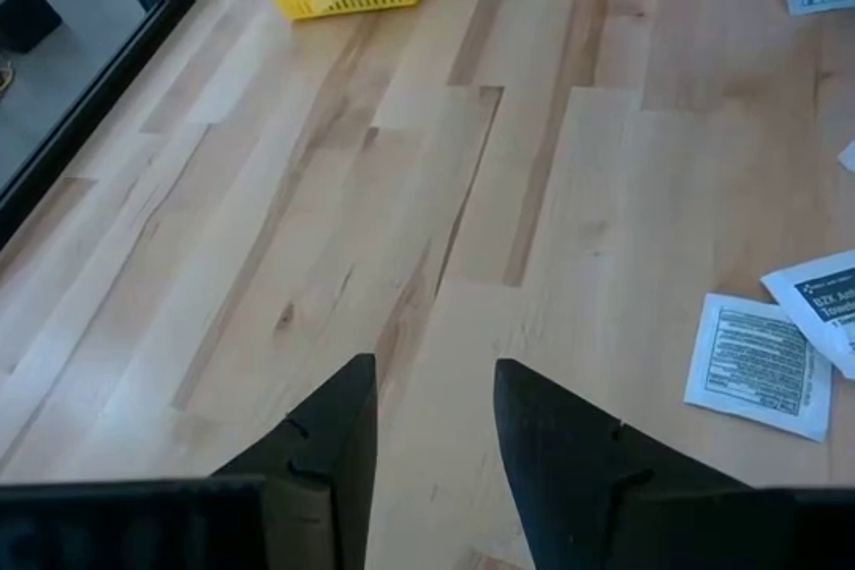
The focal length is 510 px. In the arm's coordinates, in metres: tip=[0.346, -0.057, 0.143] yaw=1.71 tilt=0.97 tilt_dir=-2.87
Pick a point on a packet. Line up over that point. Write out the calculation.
Packet: at (835, 292)
Spot straight below the gripper: (478, 513)
Gap right in the image ≈ 0.166 m
Gap up in the image ≈ 0.082 m
Image right, in the arm's axes = (cos(yaw), sin(yaw)) = (cos(1.71), sin(1.71)) = (-0.139, 0.990)
Image up, in the arm's axes = (-sin(yaw), cos(yaw)) = (-0.990, -0.139)
Move = gap right × image right + gap up × image up = 0.166 × (-0.139, 0.990) + 0.082 × (-0.990, -0.139) = (-0.104, 0.153) m
New position = tip + move = (0.346, -0.057) + (-0.104, 0.153) = (0.242, 0.096) m
Distance to move = √((-0.104)² + 0.153²) = 0.185 m
Lined up before the move (within 0.02 m)? 0.185 ≥ 0.02, so no
